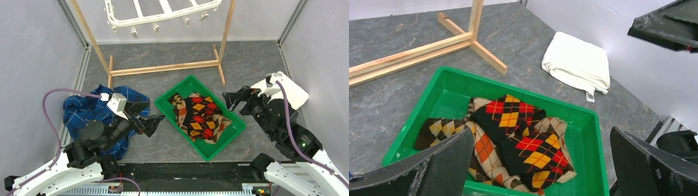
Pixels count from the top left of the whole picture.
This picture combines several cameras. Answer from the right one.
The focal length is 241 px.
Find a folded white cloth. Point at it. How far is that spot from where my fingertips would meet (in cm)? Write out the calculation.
Where the fingertips would meet: at (541, 134), depth ~ 14.9 cm
Folded white cloth: at (577, 66), depth ~ 71.7 cm
Ahead = object depth - fingertip depth = 71.7 - 14.9 = 56.8 cm
Right of the fingertips ~ 10.2 cm
Down from the fingertips ~ -13.0 cm
Total distance = sqrt(ahead**2 + right**2 + down**2) = sqrt(56.8**2 + 10.2**2 + (-13.0)**2) = 59.2 cm
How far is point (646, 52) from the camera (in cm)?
77.6
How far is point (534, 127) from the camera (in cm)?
52.5
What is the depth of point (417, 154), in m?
0.103
